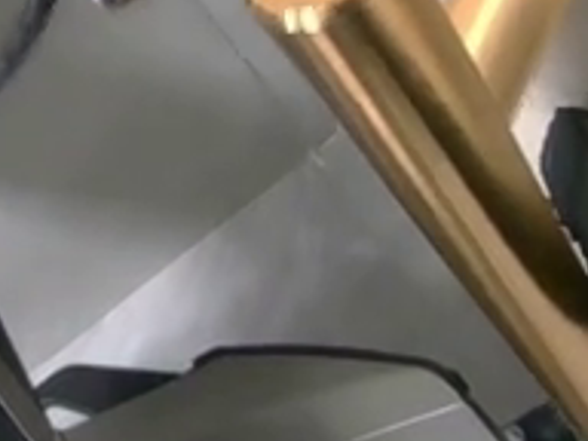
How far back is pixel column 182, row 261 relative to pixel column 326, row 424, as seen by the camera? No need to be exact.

42 cm

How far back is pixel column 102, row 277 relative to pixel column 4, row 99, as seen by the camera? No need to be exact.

20 cm

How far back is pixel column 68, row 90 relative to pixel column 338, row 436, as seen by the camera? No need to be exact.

21 cm

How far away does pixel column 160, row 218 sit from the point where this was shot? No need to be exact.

95 cm

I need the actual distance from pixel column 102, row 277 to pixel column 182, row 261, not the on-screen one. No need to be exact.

8 cm

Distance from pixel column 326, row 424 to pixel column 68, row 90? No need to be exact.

36 cm

